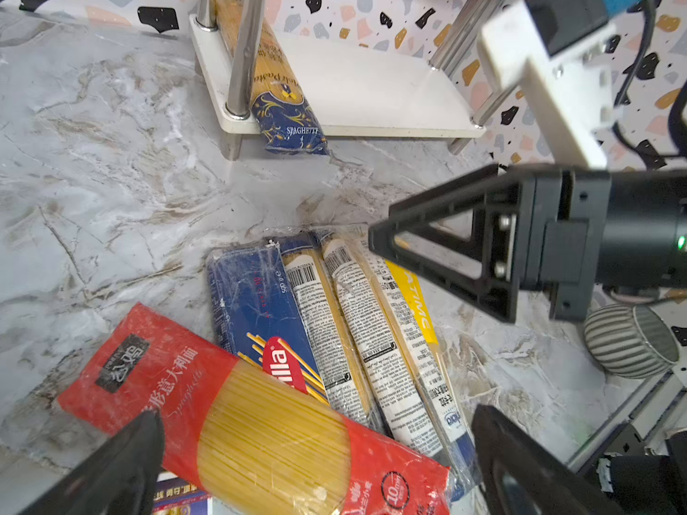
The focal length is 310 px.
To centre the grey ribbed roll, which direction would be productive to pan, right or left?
right
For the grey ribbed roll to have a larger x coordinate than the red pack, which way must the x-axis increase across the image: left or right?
right
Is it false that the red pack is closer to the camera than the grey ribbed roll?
no
